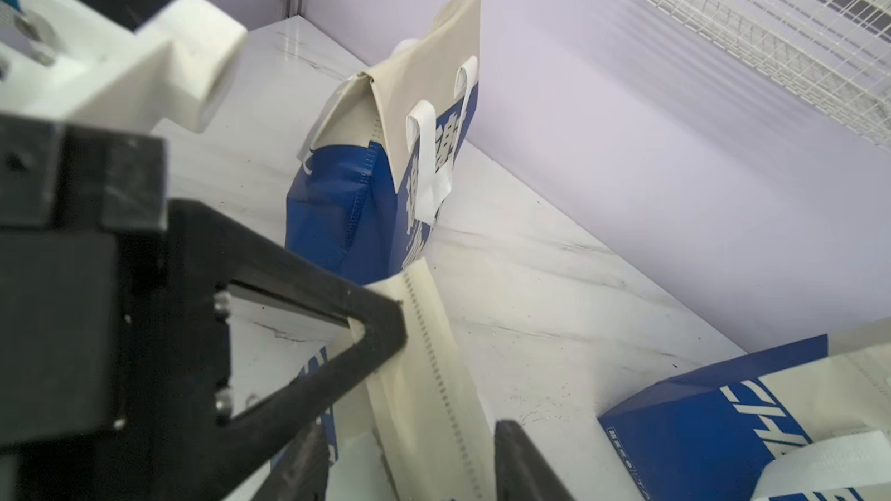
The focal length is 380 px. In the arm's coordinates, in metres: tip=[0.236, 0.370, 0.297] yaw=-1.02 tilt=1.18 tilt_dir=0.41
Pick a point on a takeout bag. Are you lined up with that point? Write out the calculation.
Takeout bag: at (429, 365)
Going straight down, the gripper lands at: (366, 475)
Error right in the image ≈ 0.013 m
Error up in the image ≈ 0.026 m
Image right, in the arm's axes = (cos(yaw), sin(yaw)) = (cos(-1.02), sin(-1.02)) = (0.523, -0.852)
Image up, in the arm's axes = (-sin(yaw), cos(yaw)) = (0.852, 0.523)
Move = error right × image right + error up × image up = 0.013 × (0.523, -0.852) + 0.026 × (0.852, 0.523) = (0.029, 0.003) m
Goal = tip + move = (0.236, 0.370) + (0.029, 0.003) = (0.265, 0.373) m
Distance to move = √(0.029² + 0.003²) = 0.029 m
Lined up (within 0.02 m)? 0.029 ≥ 0.02, so no
